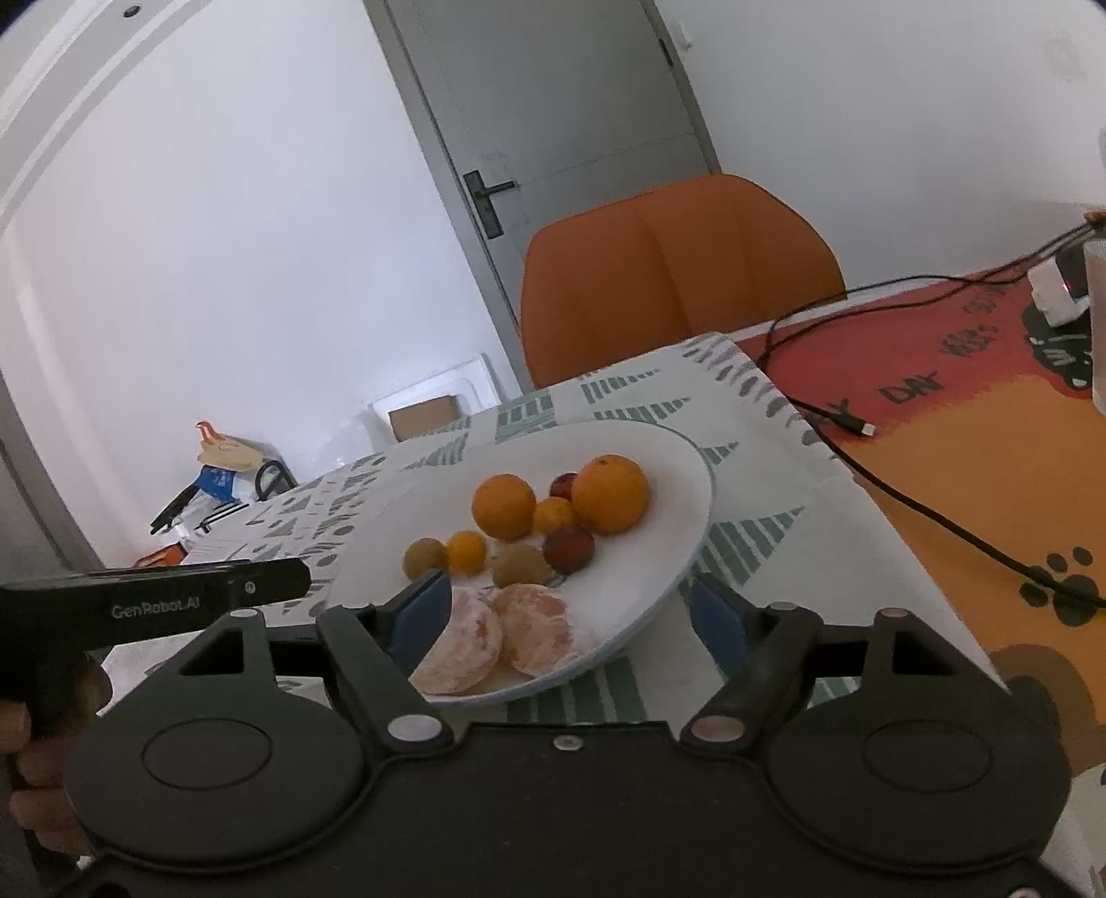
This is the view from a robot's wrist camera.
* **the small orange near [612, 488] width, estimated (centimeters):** 3.9
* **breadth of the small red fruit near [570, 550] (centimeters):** 2.6
